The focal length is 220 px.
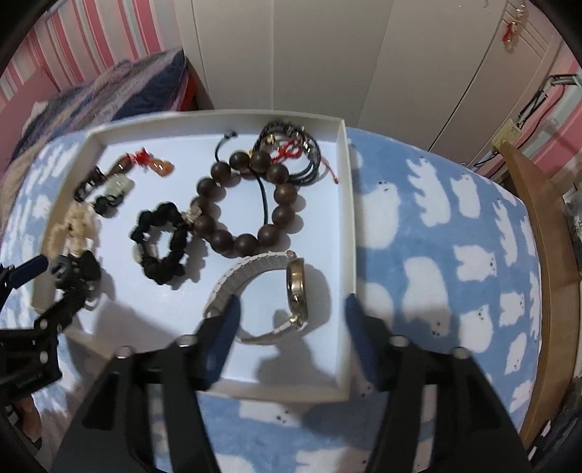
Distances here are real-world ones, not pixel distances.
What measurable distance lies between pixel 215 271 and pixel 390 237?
6.07 inches

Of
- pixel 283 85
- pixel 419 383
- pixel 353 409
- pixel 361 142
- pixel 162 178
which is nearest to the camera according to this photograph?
pixel 419 383

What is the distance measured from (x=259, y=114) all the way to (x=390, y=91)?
2.777 ft

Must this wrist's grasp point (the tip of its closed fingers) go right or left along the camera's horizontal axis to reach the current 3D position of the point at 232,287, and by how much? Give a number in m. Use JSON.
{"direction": "left", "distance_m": 0.045}

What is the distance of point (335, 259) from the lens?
18.1cm

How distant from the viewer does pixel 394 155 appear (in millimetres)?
226

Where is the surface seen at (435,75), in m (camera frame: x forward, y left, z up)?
(0.568, -0.573, 0.648)

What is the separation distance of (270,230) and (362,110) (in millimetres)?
954

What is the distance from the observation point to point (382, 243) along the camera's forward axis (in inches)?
7.40

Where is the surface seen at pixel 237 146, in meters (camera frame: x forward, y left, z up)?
(0.217, 0.057, 0.098)

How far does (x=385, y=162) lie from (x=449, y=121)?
0.938m

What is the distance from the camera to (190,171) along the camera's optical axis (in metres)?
0.204

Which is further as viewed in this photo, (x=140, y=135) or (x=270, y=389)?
(x=140, y=135)

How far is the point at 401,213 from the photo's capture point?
0.654 feet

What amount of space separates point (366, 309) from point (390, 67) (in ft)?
2.991

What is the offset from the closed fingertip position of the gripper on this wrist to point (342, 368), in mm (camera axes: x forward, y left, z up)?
(12, -36, -57)

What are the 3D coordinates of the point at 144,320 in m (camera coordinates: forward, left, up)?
(0.153, 0.126, -0.070)

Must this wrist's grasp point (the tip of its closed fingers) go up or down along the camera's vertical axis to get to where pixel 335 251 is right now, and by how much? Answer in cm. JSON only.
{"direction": "up", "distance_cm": 2.6}

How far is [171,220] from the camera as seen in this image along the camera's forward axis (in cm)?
16.3

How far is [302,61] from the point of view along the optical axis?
2.221 ft

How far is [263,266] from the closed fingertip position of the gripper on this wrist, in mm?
46

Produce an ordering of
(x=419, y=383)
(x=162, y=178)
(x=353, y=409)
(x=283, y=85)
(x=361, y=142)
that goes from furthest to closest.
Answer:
(x=283, y=85)
(x=361, y=142)
(x=162, y=178)
(x=353, y=409)
(x=419, y=383)

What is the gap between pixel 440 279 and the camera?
176 mm

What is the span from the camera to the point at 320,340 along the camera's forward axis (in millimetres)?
159

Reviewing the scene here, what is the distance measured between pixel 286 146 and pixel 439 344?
0.798 feet

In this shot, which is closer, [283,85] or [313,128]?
[313,128]
